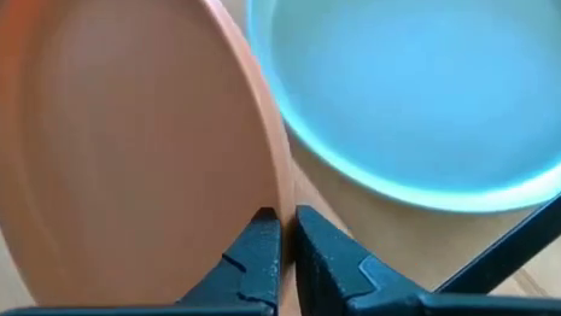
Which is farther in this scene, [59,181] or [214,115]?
[59,181]

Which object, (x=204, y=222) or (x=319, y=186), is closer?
(x=204, y=222)

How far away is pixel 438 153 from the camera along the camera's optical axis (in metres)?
0.19

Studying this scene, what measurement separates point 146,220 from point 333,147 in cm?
9.1

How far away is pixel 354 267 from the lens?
7.3 centimetres

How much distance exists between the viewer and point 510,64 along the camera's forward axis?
200 mm

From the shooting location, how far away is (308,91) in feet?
0.64

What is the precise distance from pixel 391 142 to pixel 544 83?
0.08 metres

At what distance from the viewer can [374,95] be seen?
0.641 ft

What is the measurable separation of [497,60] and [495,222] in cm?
8.0

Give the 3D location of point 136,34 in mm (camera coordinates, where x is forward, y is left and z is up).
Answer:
(142, 54, 46)

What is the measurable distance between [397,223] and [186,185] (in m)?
0.10

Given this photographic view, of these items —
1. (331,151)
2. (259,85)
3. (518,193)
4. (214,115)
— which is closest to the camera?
(259,85)

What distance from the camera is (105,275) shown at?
0.17 meters

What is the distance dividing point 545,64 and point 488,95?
3.4cm

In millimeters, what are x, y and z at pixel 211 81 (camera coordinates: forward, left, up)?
(126, 23, 25)

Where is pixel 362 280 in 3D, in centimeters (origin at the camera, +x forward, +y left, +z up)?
(6.8, -1.4, -2.1)

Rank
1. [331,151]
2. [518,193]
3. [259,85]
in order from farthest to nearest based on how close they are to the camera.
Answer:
[331,151], [518,193], [259,85]

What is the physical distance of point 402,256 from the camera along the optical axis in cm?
17.7

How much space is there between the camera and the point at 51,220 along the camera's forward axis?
18.5cm

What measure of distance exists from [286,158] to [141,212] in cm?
8.3

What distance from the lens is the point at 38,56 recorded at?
0.17 meters
